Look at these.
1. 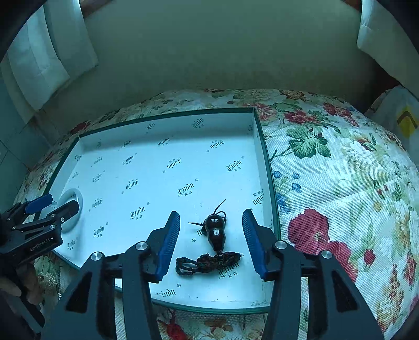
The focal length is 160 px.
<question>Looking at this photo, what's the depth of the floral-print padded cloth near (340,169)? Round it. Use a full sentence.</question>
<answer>By my estimate, the floral-print padded cloth near (340,169) is 16 centimeters from the camera.</answer>
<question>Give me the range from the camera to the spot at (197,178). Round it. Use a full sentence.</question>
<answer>The camera depth at the spot at (197,178) is 18 centimeters.</answer>
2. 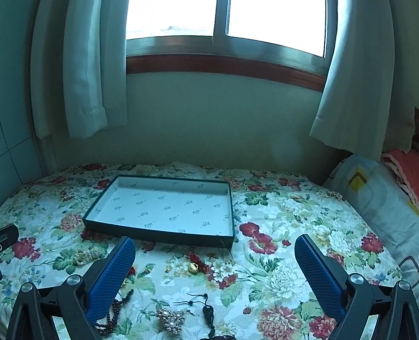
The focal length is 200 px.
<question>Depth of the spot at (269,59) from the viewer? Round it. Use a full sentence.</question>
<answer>By my estimate, the spot at (269,59) is 71 centimeters from the camera.</answer>
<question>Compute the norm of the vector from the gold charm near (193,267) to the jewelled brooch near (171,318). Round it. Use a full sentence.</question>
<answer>The segment joining the gold charm near (193,267) and the jewelled brooch near (171,318) has a length of 11 centimeters.</answer>
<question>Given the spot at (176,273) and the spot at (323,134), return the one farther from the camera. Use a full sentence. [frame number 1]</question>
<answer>Seen from the camera, of the spot at (176,273) and the spot at (323,134) the further one is the spot at (323,134).</answer>
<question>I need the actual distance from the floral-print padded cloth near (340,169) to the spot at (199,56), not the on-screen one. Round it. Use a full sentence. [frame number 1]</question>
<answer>Taking depth into account, the floral-print padded cloth near (340,169) and the spot at (199,56) are 40 centimeters apart.</answer>
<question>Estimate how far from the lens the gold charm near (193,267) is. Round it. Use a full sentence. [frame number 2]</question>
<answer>The camera is separated from the gold charm near (193,267) by 32 centimeters.</answer>
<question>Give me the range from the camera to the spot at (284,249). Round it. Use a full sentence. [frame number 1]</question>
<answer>The distance from the camera to the spot at (284,249) comes out to 7 centimeters.</answer>
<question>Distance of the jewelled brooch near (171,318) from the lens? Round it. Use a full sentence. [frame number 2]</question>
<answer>Along the camera's viewing axis, the jewelled brooch near (171,318) is 22 centimeters out.</answer>
